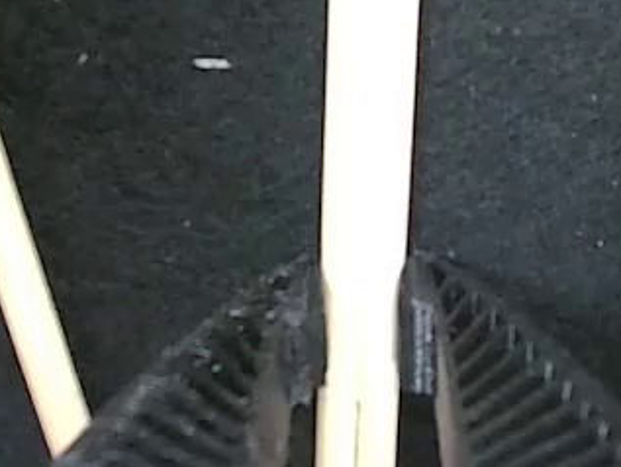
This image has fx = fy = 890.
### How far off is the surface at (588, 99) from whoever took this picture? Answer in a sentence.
The estimated depth of the surface at (588, 99) from the camera is 0.112 m.

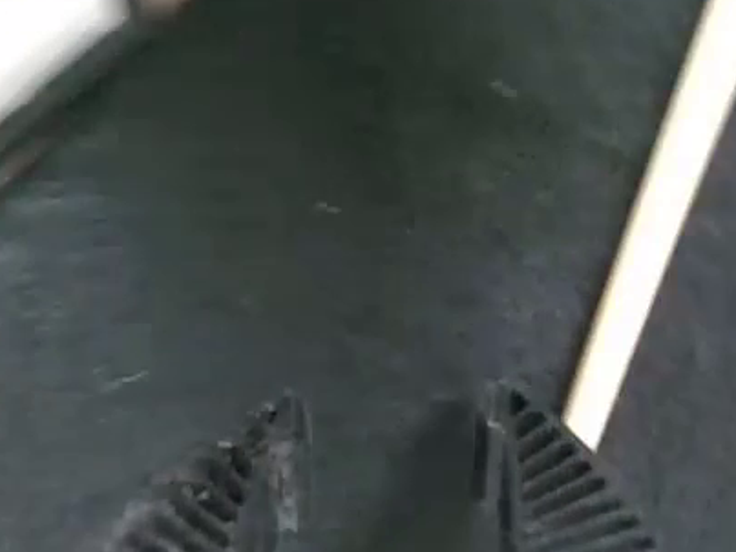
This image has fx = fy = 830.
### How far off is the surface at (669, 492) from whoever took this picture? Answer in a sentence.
The estimated depth of the surface at (669, 492) from the camera is 0.132 m.

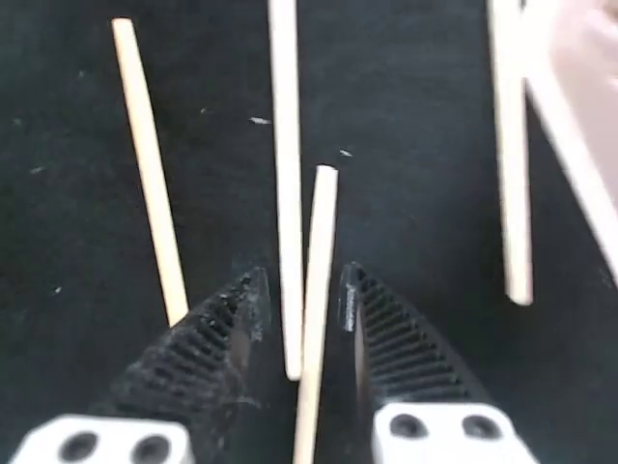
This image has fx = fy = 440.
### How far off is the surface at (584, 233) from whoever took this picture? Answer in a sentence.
The estimated depth of the surface at (584, 233) from the camera is 0.138 m.

